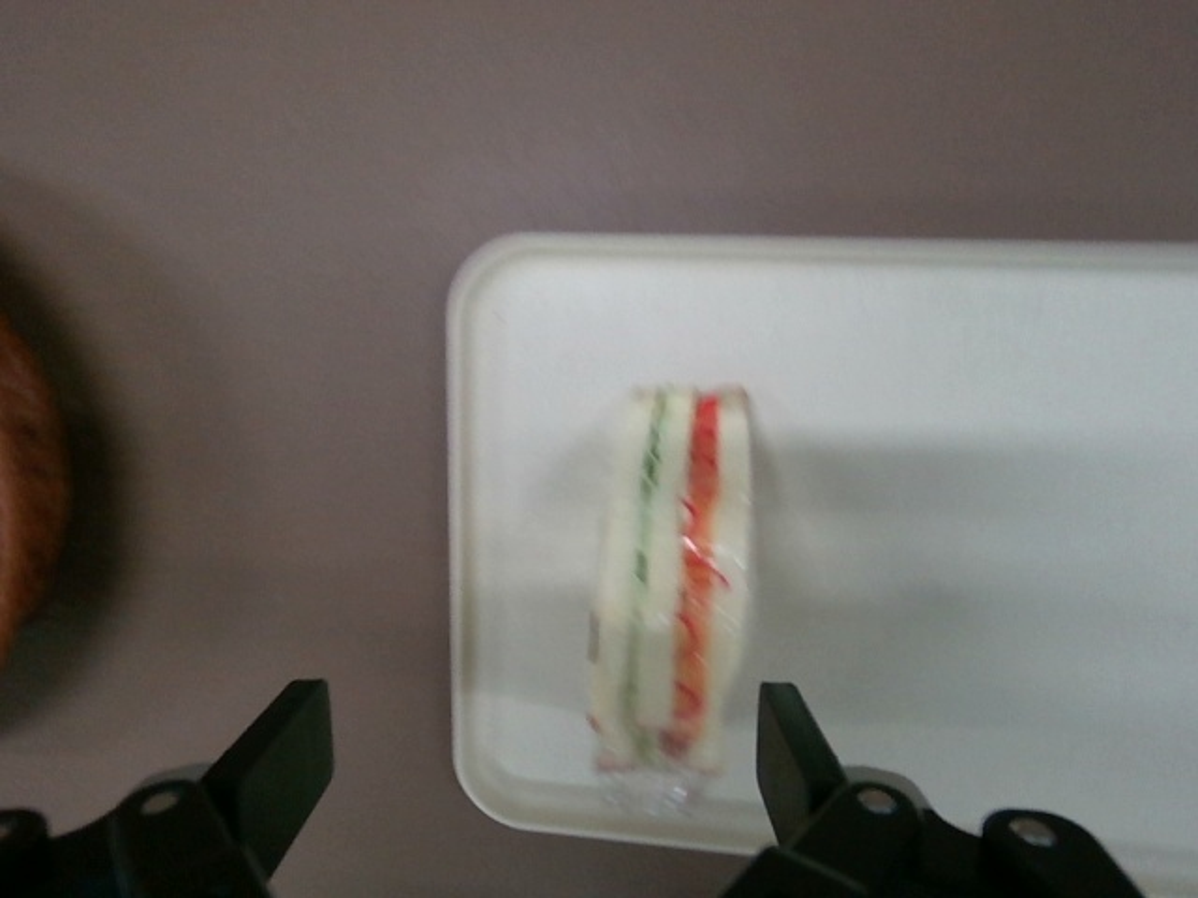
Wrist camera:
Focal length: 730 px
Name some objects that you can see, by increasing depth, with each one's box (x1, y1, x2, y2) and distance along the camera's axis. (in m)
- wrapped sandwich: [590, 387, 751, 799]; 0.245 m
- white tray: [449, 236, 1198, 894]; 0.290 m
- brown round object: [0, 316, 69, 662]; 0.295 m

